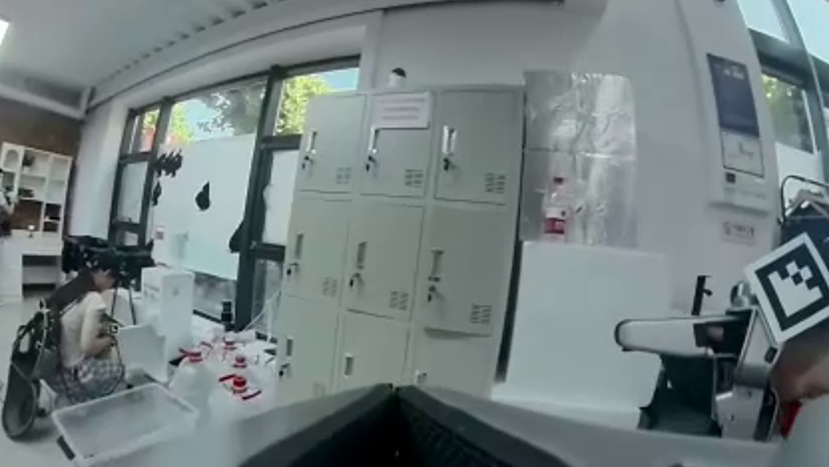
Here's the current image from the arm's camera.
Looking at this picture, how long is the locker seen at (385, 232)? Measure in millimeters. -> 419
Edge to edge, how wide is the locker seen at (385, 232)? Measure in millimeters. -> 270
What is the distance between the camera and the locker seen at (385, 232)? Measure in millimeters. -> 1107
